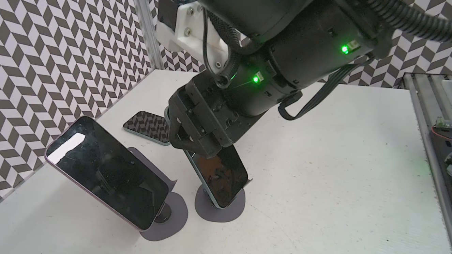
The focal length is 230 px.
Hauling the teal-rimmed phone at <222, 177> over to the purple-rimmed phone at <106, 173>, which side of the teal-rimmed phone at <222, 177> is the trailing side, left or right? right
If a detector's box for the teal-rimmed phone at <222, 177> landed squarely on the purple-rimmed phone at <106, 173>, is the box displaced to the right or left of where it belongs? left
